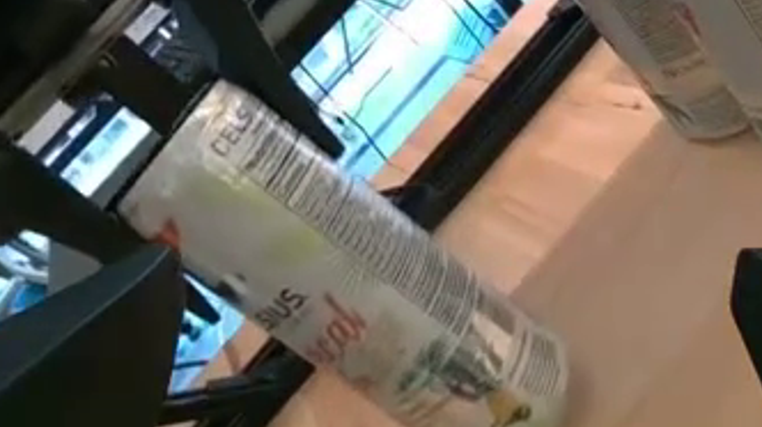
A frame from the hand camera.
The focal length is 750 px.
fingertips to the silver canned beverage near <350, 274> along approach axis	10.5 centimeters
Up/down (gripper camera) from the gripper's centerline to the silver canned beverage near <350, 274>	Down
